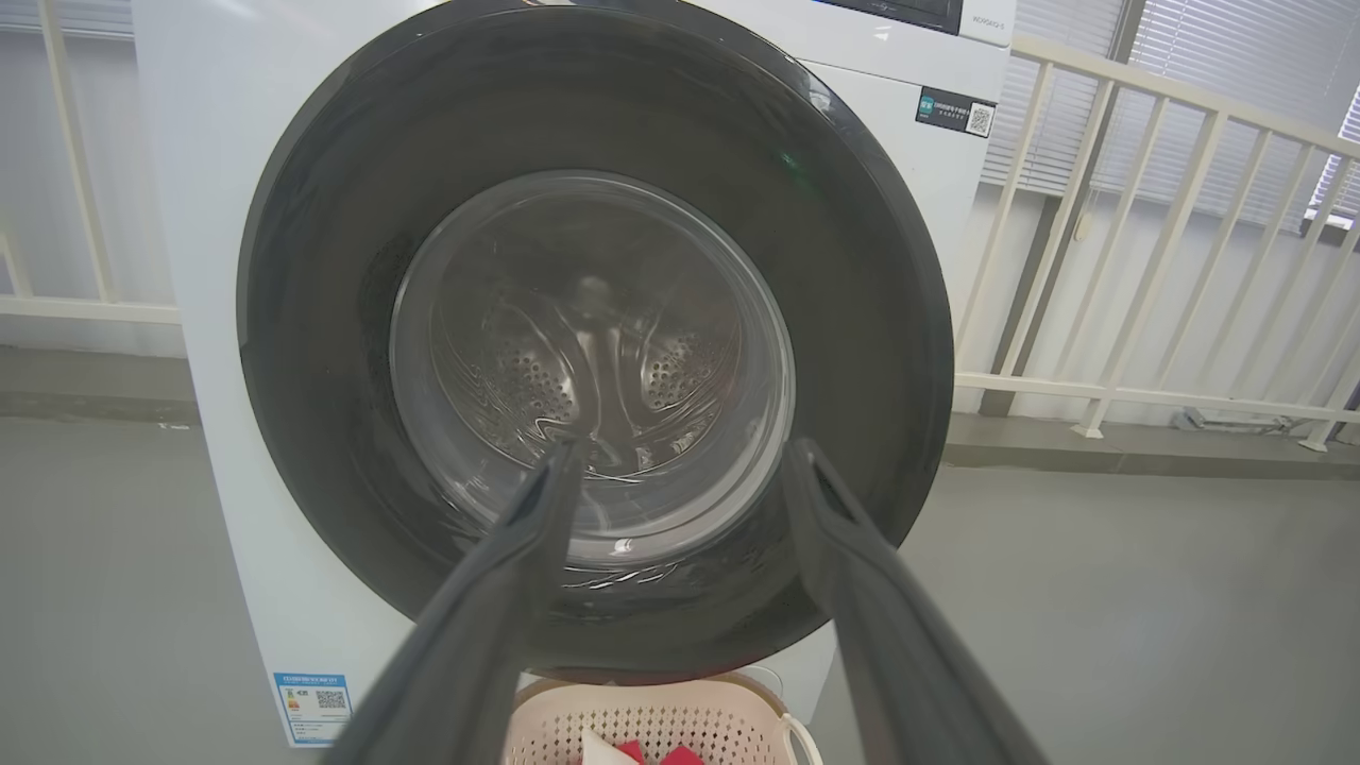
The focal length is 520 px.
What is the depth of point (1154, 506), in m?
1.294
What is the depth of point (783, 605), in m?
0.399
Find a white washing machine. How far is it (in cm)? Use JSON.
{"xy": [437, 160], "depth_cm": 32.0}
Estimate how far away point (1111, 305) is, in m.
1.438
